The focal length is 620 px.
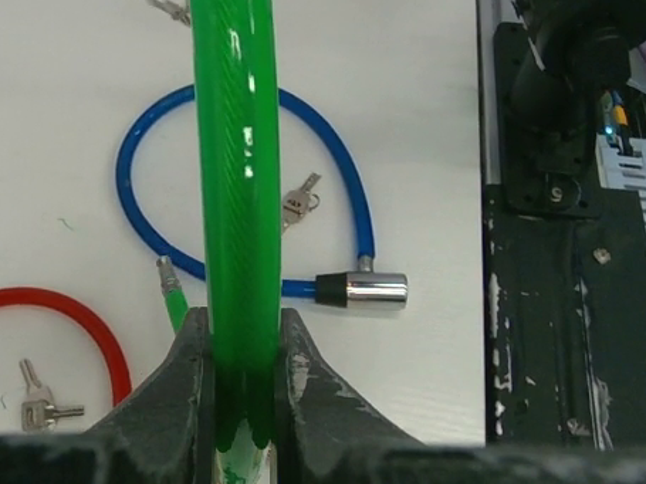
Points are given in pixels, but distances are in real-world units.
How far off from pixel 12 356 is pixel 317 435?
383 mm

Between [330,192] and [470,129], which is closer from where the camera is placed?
[330,192]

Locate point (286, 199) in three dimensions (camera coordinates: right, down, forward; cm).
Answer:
(-2.9, -3.2, 46.4)

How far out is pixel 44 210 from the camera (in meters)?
0.45

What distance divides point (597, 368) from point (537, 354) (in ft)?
0.12

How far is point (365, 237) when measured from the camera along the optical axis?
443 millimetres

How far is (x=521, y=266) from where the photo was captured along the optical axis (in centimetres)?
45.1

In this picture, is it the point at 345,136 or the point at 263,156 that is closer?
the point at 263,156

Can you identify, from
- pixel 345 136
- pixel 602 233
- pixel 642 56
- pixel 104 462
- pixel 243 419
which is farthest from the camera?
pixel 642 56

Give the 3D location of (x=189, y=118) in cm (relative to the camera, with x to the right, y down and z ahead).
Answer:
(-11.2, -10.3, 50.1)

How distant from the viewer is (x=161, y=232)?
1.463 feet

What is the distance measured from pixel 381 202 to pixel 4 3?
0.41 meters

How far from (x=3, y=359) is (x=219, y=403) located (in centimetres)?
36.8

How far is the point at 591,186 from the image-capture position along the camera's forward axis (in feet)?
1.58

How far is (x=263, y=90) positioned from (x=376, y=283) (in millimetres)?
331

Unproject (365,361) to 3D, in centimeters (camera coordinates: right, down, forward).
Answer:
(2.7, 7.8, 40.9)

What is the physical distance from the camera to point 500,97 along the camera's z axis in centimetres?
51.8

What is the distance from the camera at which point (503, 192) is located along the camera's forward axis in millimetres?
478

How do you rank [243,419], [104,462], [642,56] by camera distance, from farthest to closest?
[642,56] → [243,419] → [104,462]

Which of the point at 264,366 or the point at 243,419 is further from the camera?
the point at 264,366

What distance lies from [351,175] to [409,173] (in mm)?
48

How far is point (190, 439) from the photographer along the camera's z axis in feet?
0.24

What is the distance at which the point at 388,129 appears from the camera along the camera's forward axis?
50.7cm
